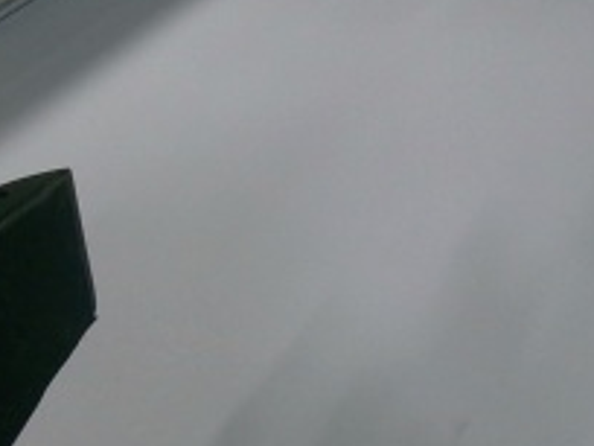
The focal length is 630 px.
Is distance camera to the surface at (429, 13) smaller than 44 centimetres? Reply YES or NO. Answer: YES
how far is it the surface at (324, 59) to the surface at (528, 173)
(in centimeters) No need to be exact. Leave out the unit. Answer: 7
The surface at (129, 354) and the surface at (324, 59): which is further from the camera? Answer: surface at (324, 59)
